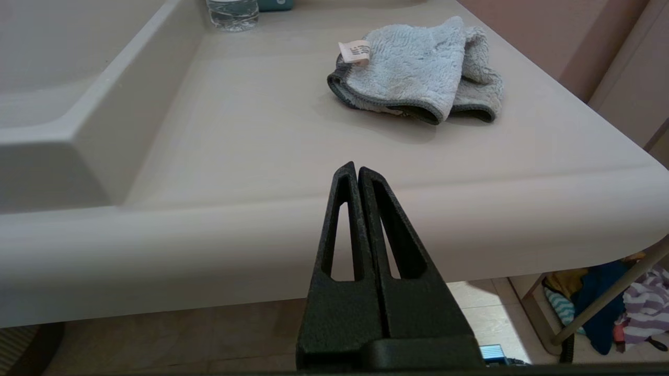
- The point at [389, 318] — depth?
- 3 in.
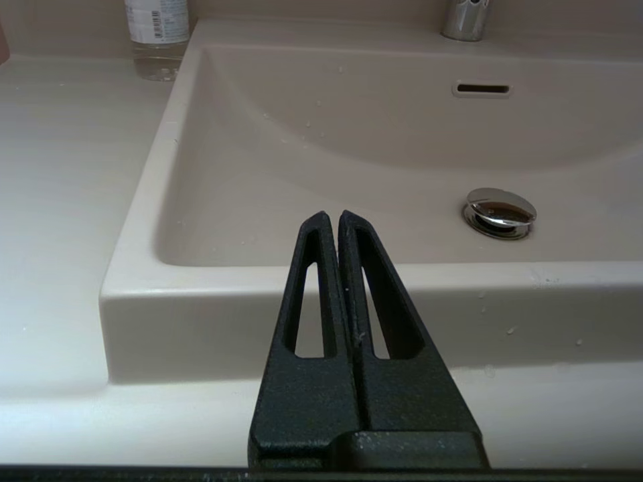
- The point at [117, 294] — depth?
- 6 in.
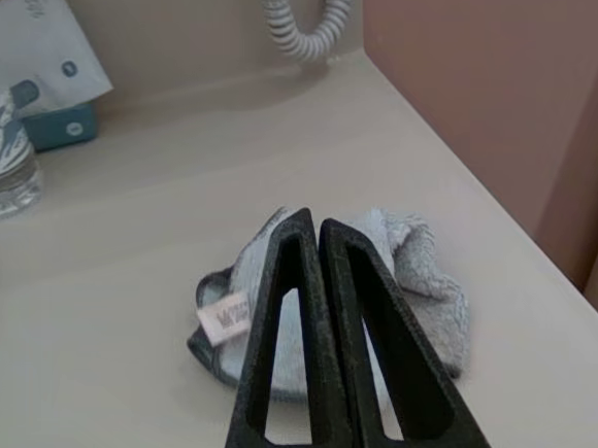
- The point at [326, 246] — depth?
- 5 in.
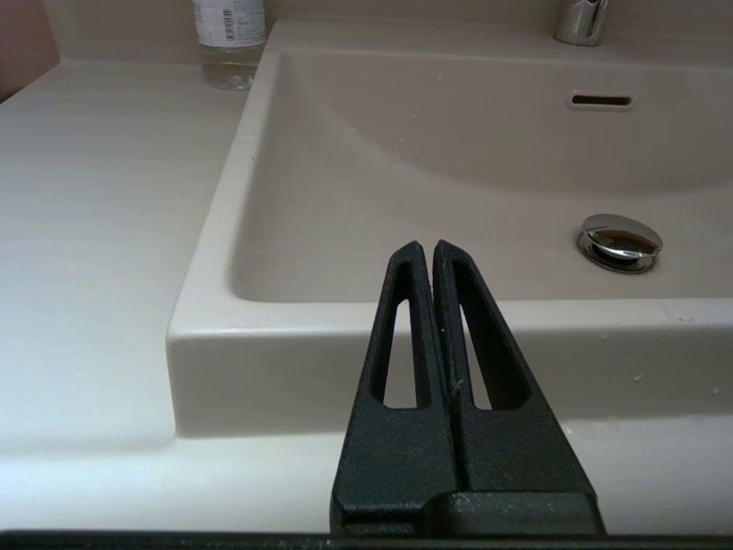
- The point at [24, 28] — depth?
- 20 in.
